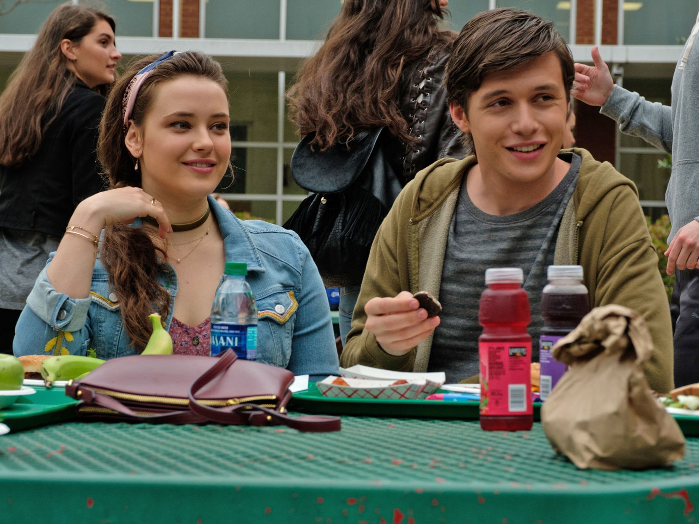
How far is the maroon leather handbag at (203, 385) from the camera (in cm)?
226.4
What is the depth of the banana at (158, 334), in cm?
257.1
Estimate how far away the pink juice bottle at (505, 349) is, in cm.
218.6
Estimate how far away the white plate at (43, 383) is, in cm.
256.6
